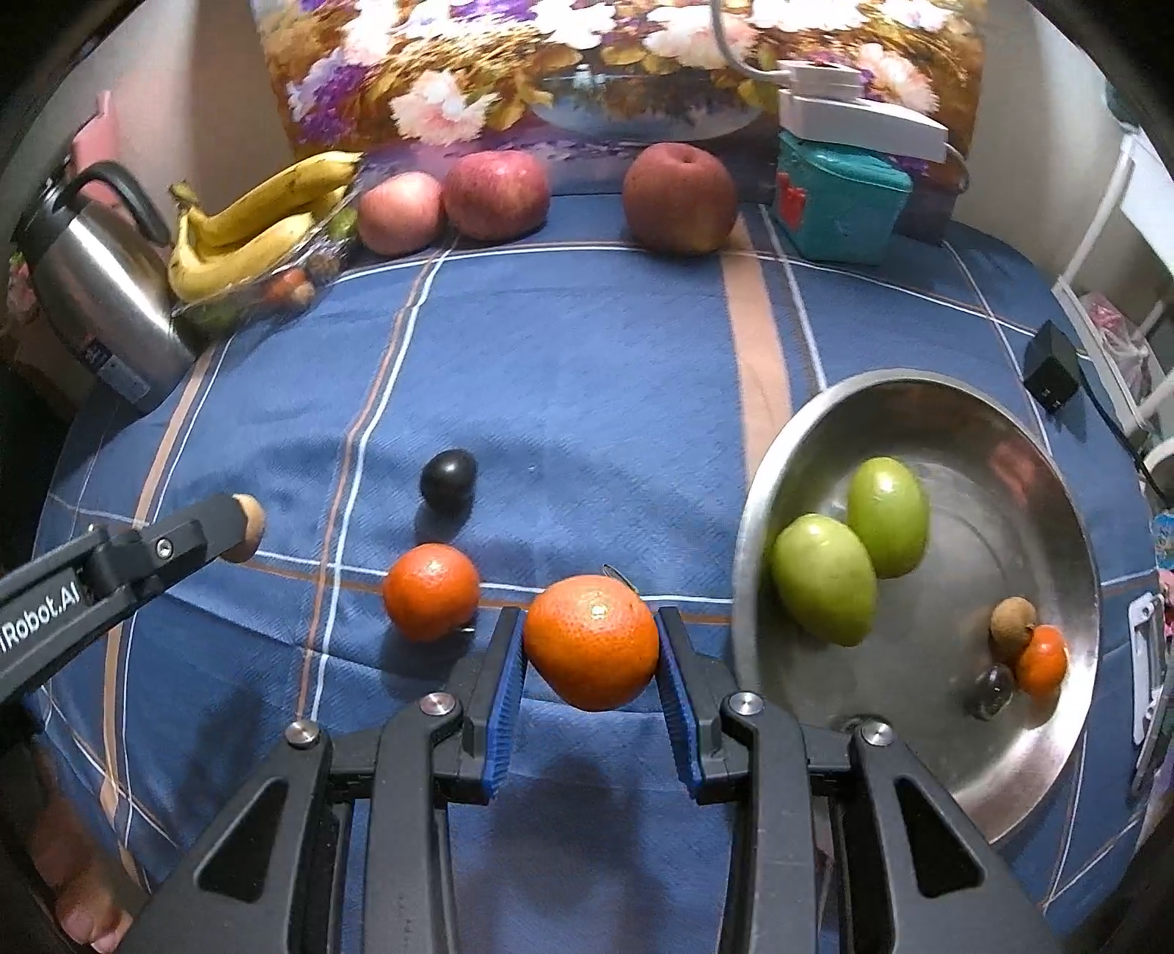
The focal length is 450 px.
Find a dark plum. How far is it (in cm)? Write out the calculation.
Position in the image: (448, 479)
Edges: (441, 516), (453, 448)
Span in pixels = √((453 − 441)² + (516 − 448)²) = 69 px
Actual span ≈ 3.0 cm
Distance from the camera = focal length × actual span ÷ span in pixels = 450 × 3.0 ÷ 69 = 19.6 cm
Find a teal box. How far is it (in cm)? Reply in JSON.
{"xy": [841, 199], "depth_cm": 19.6}
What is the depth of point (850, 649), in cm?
15.6
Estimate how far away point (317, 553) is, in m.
0.193
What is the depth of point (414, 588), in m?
0.149
